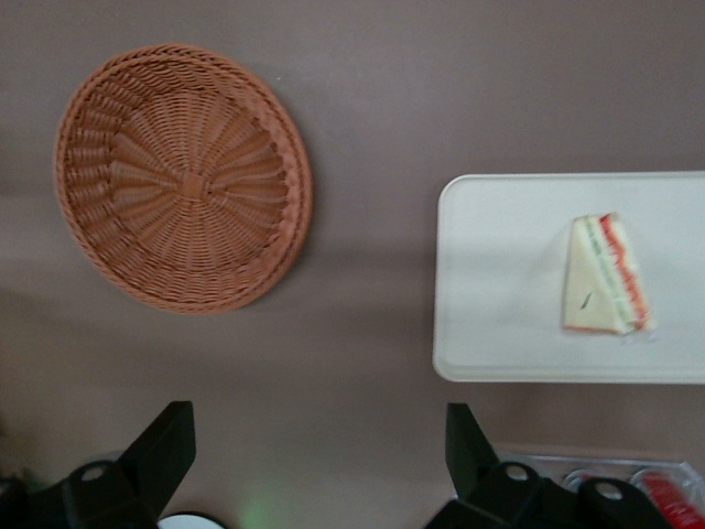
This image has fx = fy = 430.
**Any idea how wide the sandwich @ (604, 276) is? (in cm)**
8 cm

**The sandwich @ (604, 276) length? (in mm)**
150 mm

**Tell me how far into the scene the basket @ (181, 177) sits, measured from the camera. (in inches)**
20 in

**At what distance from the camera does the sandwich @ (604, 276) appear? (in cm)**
52 cm

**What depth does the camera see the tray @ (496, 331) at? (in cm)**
55 cm

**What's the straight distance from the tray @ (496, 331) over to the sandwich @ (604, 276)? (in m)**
0.14 m

